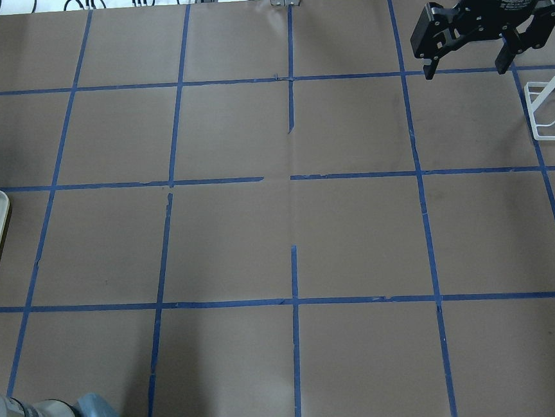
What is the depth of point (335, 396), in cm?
71.9
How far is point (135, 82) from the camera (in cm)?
99.8
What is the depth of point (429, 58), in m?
0.539
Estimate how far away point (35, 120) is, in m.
0.982
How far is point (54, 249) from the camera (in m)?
0.854
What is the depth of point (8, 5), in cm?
123.2
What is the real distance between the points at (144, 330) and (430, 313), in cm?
49.3
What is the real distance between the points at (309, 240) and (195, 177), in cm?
26.2
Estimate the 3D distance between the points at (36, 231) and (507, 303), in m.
0.873
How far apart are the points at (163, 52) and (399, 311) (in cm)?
75.5
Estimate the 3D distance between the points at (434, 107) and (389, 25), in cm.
23.4
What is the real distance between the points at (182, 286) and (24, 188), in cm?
39.8
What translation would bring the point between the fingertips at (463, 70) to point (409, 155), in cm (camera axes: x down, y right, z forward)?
8.7, 2.1, 32.0
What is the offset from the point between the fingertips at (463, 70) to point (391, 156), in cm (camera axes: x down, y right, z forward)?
8.8, -1.4, 32.2
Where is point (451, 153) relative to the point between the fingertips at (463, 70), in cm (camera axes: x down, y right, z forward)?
8.3, 10.3, 31.6
